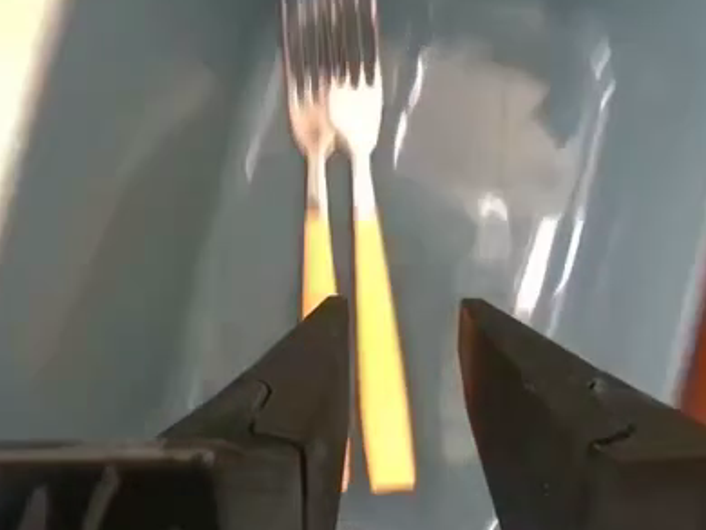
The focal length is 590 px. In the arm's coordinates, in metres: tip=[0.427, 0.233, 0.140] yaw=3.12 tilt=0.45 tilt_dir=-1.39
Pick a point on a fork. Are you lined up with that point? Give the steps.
Fork: at (357, 85)
Spot straight below the gripper: (411, 295)
Offset right in the image ≈ -0.021 m
Offset up in the image ≈ 0.088 m
Image right, in the arm's axes = (cos(yaw), sin(yaw)) = (cos(3.12), sin(3.12)) = (-1.000, 0.022)
Image up, in the arm's axes = (-sin(yaw), cos(yaw)) = (-0.022, -1.000)
Move = offset right × image right + offset up × image up = -0.021 × (-1.000, 0.022) + 0.088 × (-0.022, -1.000) = (0.019, -0.088) m
Target = tip + move = (0.427, 0.233) + (0.019, -0.088) = (0.446, 0.145) m
Distance to move = √(0.019² + (-0.088)²) = 0.090 m
Lined up (within 0.02 m)? 0.090 ≥ 0.02, so no
